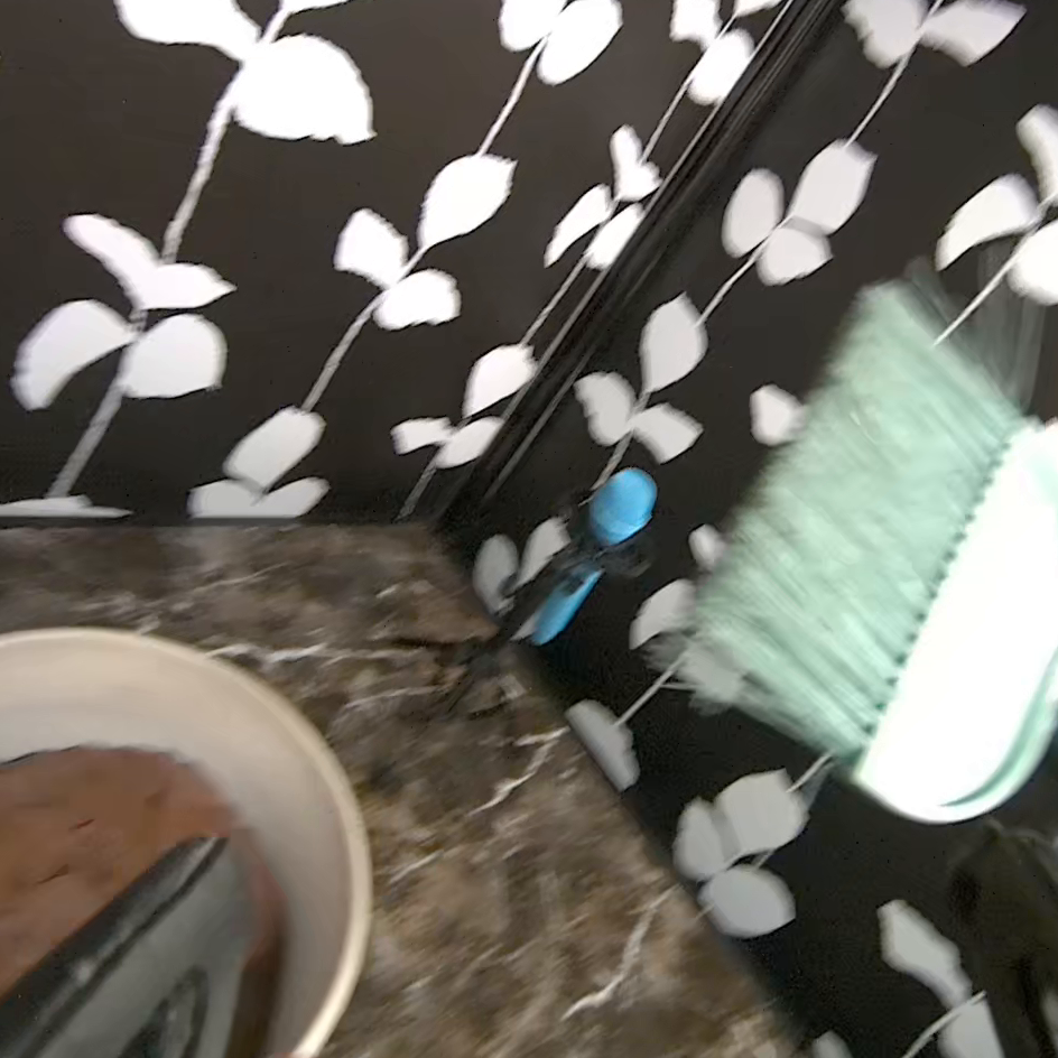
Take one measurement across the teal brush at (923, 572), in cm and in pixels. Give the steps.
Real span ≈ 12.1 cm
Endpoints: (822, 751), (1017, 408)
Apparent span = √((1017 − 822)² + (751 − 408)²) = 395 px
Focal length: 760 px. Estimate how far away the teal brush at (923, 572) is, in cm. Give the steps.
Depth = focal length × real span / apparent span = 760 × 12.1 / 395 = 23.3 cm
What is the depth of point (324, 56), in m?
0.531
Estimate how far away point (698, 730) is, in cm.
84.2
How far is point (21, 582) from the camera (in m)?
0.536
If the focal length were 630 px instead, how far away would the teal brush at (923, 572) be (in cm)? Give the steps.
Depth = focal length × real span / apparent span = 630 × 12.1 / 395 = 19.3 cm
